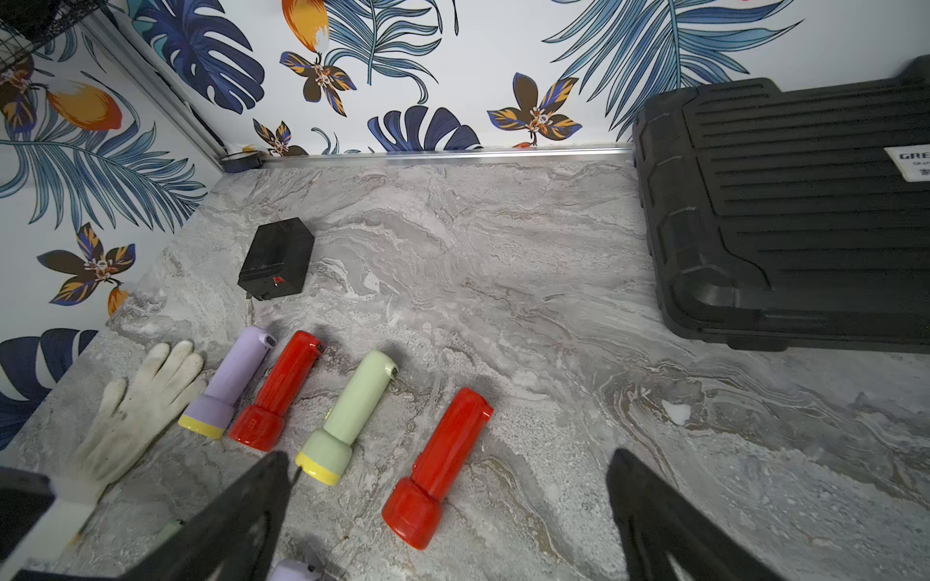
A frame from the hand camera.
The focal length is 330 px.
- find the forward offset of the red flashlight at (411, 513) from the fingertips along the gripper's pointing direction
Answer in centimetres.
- The red flashlight at (411, 513) lies ahead of the gripper tips, along the gripper axis, by 9.1cm.
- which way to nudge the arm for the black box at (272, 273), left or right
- For alignment with the black box at (272, 273), the direction of travel is left.
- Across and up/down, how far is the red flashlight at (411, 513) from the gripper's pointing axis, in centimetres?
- Aligning the claw with the red flashlight at (411, 513) in the gripper's frame takes 3.2cm to the left and 17.6cm down.
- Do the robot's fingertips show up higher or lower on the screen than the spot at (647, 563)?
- In the photo, the robot's fingertips appear higher than the spot at (647, 563).
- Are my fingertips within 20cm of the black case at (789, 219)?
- No
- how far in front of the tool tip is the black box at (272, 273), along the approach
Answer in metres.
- The forward offset of the black box at (272, 273) from the gripper's fingertips along the gripper's pointing direction is 0.330m.
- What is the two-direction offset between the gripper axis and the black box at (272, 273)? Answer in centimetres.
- The alignment correction needed for the black box at (272, 273) in the gripper's frame is 24.0cm to the left and 9.3cm down.
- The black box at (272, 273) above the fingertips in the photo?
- Yes.
